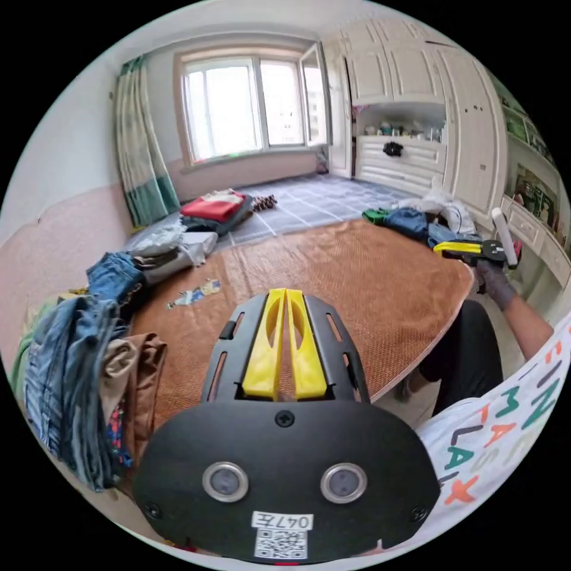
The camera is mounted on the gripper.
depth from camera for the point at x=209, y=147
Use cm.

Around 172.7 centimeters.

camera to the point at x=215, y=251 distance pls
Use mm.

Around 739 millimeters.

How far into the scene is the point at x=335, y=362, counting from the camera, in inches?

Around 2.8 inches.

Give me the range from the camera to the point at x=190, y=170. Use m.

Around 1.628 meters.

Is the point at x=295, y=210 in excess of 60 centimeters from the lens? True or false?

True.

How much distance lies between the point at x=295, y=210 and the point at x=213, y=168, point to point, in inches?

Around 62.1 inches.

